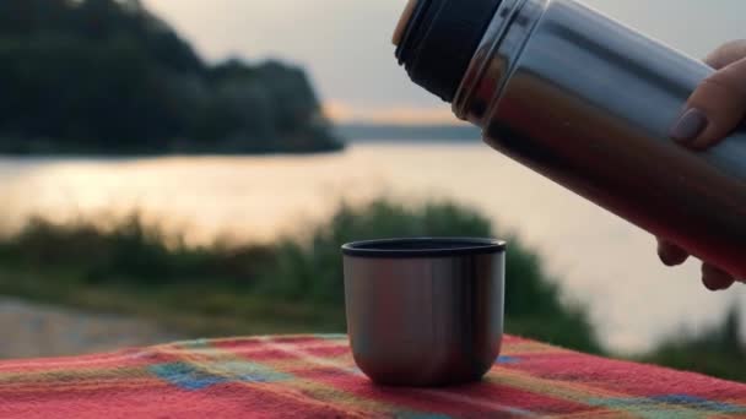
Let me know whether the stainless steel cup exceeds 0.029 m in width. yes
What's your best estimate of how long the metal cup rim is? I'd say 0.075 m.
What's the depth of the metal cup rim in this frame? I'd say 0.668 m.
I'd like to know the distance between the stainless steel cup near (425,309) and the metal cup rim near (423,248). roughly 0.070 m
Tell me the distance from the viewpoint to the stainless steel cup. Somewhere near 0.602 m.
